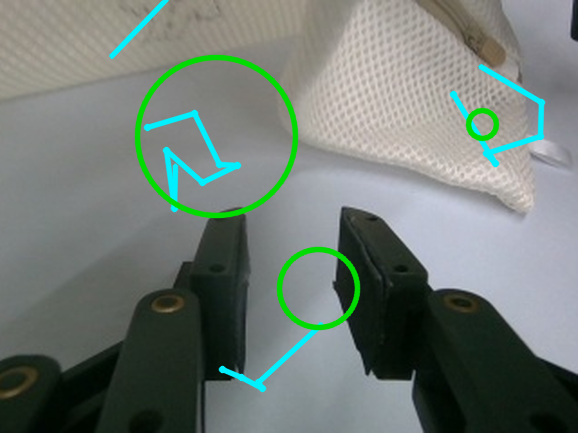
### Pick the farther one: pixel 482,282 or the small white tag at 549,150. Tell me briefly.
It's the small white tag at 549,150.

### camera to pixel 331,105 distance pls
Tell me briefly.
0.161 metres or so.

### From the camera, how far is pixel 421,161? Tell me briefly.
Depth: 0.184 metres.

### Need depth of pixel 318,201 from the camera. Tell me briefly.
0.178 metres or so.

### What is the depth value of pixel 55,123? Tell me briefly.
That's 0.161 metres.

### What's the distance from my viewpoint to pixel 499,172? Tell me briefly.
0.190 metres, roughly.

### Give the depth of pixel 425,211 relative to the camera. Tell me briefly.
Around 0.190 metres.

